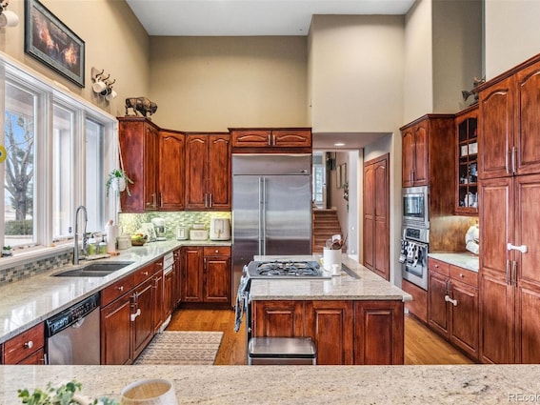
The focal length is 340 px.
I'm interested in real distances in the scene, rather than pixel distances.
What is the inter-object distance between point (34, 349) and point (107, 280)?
78 centimetres

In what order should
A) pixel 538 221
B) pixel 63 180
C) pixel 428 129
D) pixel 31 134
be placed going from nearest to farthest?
pixel 538 221 < pixel 31 134 < pixel 63 180 < pixel 428 129

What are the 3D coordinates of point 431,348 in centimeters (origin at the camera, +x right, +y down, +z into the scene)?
(165, 149, 351)

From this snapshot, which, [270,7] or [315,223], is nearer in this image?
[270,7]

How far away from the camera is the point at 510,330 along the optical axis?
8.41 feet

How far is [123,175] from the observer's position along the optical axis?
4094mm

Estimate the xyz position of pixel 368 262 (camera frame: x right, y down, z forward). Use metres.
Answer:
(1.63, 1.00, 5.71)

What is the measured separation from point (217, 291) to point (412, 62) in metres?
4.07

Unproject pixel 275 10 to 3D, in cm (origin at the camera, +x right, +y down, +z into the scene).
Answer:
(8, -266, 475)

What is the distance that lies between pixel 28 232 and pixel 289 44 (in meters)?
4.52

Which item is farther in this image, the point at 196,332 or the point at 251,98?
the point at 251,98

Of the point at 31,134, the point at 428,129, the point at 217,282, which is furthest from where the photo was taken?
the point at 217,282

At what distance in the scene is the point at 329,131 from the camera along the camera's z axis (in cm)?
479

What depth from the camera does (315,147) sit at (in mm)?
5822

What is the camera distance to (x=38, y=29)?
2.70 m

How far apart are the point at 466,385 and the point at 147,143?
13.9ft

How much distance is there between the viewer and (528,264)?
2408 mm

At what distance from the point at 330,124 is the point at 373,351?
326 cm

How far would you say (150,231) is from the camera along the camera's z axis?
505 cm

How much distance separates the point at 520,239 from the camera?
2466mm

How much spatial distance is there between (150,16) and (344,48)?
2795 millimetres

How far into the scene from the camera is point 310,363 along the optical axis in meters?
2.01

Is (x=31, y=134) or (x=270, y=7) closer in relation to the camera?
(x=31, y=134)
